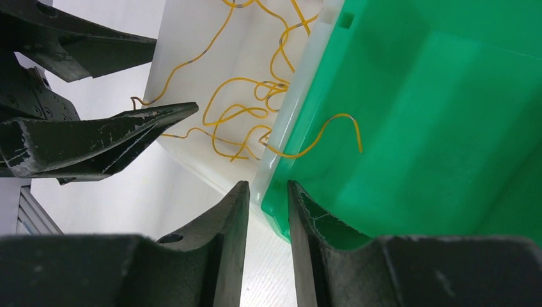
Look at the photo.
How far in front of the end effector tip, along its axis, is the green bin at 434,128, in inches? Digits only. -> 1.7
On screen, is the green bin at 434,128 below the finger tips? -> no
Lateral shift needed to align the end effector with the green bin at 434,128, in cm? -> right: 10.8
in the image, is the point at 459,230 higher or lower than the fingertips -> lower
